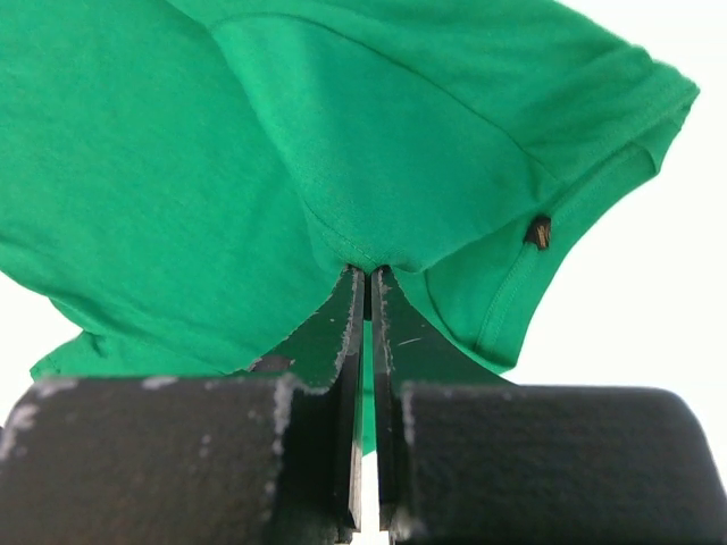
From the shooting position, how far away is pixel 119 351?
28.8 cm

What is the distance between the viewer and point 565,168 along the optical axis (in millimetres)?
254

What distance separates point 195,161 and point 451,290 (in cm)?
17.2

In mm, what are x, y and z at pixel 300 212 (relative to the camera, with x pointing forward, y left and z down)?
(278, 47, -20)

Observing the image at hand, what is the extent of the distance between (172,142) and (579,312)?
0.27 meters

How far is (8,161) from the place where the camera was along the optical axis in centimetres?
28.6

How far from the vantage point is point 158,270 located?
28.4 centimetres

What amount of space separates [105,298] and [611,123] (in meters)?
0.32

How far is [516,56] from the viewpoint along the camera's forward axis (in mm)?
251

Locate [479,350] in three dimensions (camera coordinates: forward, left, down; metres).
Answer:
(0.276, -0.063, 0.064)

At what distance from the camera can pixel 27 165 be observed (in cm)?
28.6

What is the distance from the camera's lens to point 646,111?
0.801 feet

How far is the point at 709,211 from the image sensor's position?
10.33 inches

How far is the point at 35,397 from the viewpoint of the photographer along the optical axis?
0.128 ft

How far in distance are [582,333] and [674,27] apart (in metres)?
0.18

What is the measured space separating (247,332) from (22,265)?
0.15m

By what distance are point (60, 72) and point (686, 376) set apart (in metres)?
0.42

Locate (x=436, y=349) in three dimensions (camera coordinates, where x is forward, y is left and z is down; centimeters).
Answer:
(8.8, -1.2, 2.0)
